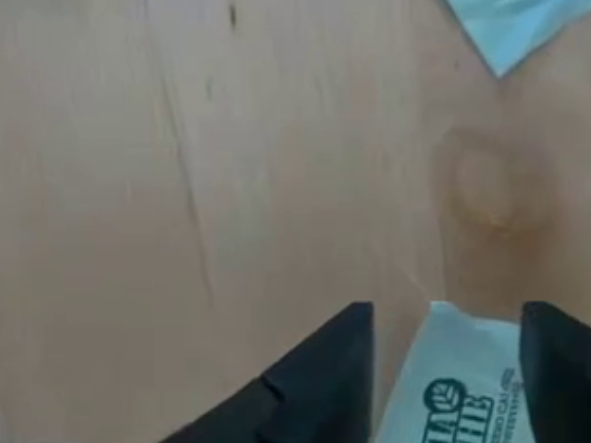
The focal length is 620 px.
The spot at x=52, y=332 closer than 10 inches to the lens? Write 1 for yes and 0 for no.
1
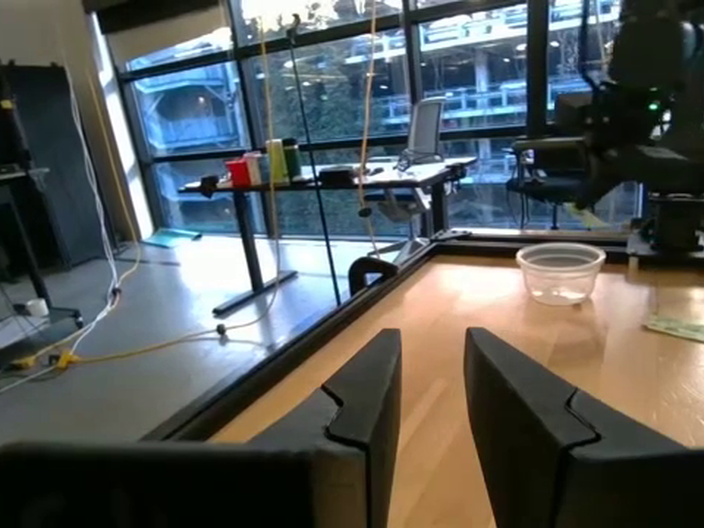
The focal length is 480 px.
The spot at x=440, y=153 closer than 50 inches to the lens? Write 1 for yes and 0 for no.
0
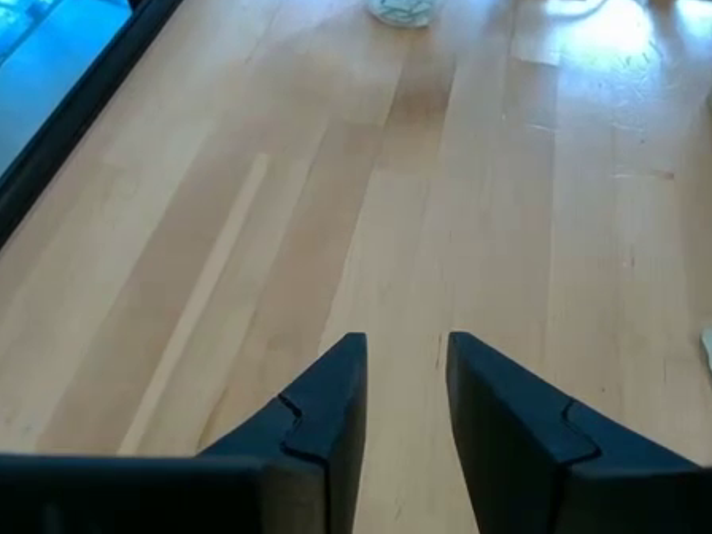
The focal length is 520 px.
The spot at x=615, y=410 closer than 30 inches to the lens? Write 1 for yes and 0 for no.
1
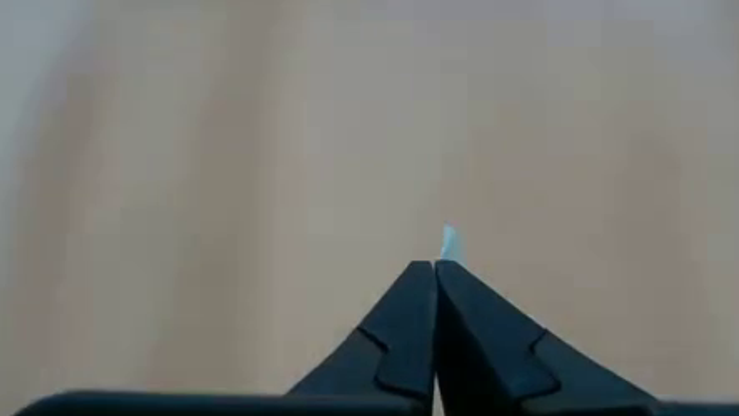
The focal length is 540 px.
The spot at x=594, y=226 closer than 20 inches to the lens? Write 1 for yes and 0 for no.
1
